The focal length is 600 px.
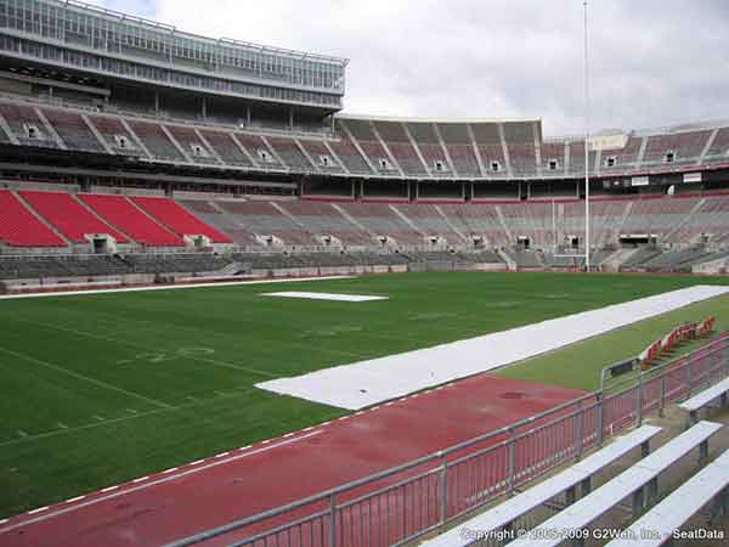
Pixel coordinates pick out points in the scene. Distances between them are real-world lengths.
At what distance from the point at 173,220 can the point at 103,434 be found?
163 ft

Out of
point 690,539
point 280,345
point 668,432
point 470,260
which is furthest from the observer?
point 470,260

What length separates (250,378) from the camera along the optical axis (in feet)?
47.6

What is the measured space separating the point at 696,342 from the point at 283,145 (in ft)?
204

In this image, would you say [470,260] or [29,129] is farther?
[470,260]

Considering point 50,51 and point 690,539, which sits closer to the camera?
point 690,539

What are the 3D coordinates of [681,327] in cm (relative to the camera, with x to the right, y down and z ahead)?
(926, 158, 1758)

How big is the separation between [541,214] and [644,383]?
70.5m

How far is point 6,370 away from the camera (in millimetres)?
15609

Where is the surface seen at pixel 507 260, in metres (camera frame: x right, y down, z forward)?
(16.23, -1.45, 68.31)

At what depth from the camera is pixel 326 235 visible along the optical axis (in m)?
65.8

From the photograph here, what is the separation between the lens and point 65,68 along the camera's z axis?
59.3 m

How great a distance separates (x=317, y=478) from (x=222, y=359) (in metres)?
8.98

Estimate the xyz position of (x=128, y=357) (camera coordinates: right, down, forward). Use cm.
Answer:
(-665, 238, 1692)

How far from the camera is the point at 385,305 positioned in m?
29.6

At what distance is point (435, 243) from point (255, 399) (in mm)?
60100

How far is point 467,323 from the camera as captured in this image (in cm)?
2308

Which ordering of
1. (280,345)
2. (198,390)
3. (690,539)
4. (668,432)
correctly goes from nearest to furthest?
(690,539) < (668,432) < (198,390) < (280,345)

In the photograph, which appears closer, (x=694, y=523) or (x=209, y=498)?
(x=694, y=523)

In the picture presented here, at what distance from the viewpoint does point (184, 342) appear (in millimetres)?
19469

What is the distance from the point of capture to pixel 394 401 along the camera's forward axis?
40.3 feet

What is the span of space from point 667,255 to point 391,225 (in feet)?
99.4

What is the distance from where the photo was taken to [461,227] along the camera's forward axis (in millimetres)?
75812
